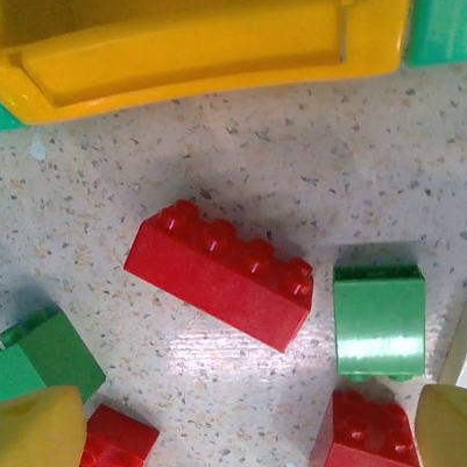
| measured fingertip distance to the yellow bin located at 69,37 | 0.11m |
| end effector approach offset of the green lego located at 379,301 | 0.07m |
| the green lego located at 379,301 L/R of the gripper | right |
